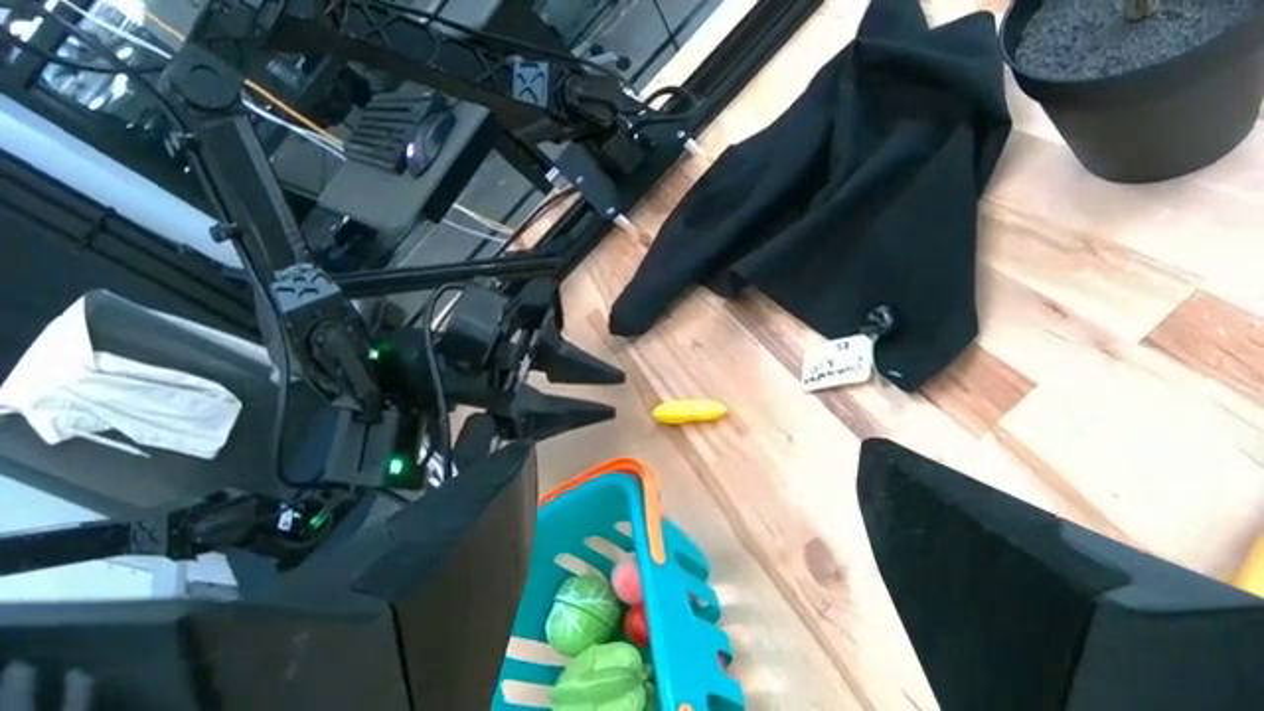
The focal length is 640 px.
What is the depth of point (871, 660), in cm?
32.8
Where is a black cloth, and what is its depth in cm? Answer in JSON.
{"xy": [826, 216], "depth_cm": 45.7}
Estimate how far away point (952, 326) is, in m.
0.381
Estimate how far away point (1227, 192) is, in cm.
33.1
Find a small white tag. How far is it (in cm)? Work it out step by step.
Pixel: (840, 358)
Opposite edges: (802, 368), (872, 357)
Span in pixels = √((872 − 802)² + (368 − 357)²) = 71 px
True span ≈ 4.8 cm
Depth = focal length × true span ÷ span in pixels = 640 × 4.8 ÷ 71 = 43.3 cm
